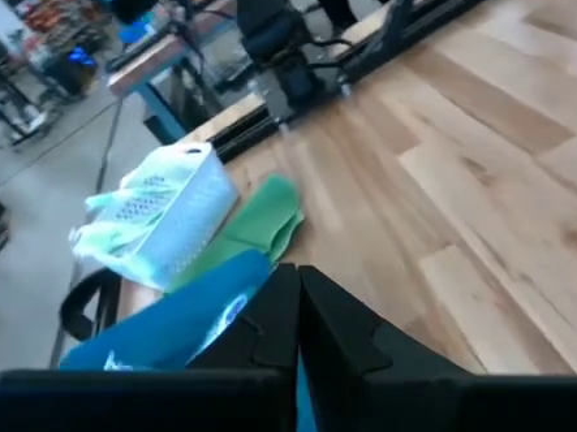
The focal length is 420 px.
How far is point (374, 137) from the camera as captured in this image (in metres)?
0.530

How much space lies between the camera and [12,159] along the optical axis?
5140 millimetres

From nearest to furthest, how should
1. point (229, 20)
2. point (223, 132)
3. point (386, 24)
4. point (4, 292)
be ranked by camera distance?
point (386, 24)
point (223, 132)
point (229, 20)
point (4, 292)

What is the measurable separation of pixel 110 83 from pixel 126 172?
5.942ft

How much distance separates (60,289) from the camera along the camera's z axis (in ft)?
8.452

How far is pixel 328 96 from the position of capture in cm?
63.6

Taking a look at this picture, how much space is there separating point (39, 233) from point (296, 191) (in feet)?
11.655

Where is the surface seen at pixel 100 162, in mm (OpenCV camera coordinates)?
(-1710, -492, 3729)

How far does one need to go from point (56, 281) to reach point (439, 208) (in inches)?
112.91

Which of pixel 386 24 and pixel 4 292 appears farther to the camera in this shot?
pixel 4 292

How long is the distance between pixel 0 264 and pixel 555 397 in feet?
13.662

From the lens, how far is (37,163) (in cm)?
475.5

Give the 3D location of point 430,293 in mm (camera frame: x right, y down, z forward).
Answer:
(116, 64, 355)

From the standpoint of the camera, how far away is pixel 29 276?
2.942m

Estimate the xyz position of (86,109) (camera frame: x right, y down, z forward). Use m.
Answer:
(-2.505, -1.316, 5.060)

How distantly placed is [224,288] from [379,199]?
187mm

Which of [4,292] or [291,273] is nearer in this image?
[291,273]

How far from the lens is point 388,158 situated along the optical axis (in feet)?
1.617

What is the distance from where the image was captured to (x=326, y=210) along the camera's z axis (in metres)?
0.485

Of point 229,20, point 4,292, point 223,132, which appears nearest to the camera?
point 223,132

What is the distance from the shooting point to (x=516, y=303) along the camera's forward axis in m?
0.317

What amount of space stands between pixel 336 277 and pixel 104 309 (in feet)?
1.079

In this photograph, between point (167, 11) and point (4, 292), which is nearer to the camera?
point (167, 11)
